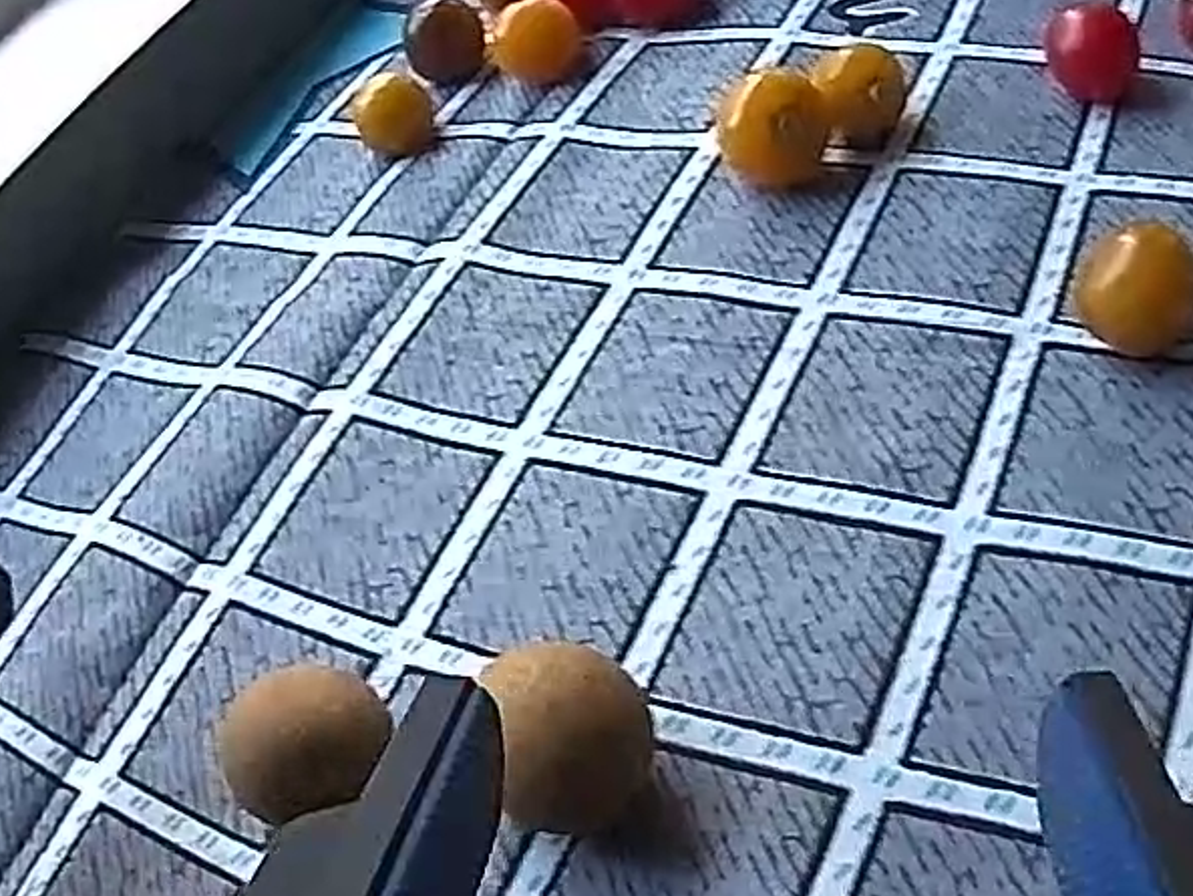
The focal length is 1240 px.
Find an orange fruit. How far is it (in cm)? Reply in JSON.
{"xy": [767, 121], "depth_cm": 23.3}
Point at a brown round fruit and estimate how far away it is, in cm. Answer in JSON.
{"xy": [296, 739], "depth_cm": 14.9}
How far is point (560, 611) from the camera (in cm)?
18.6
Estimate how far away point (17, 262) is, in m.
0.26
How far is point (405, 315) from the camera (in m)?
0.24
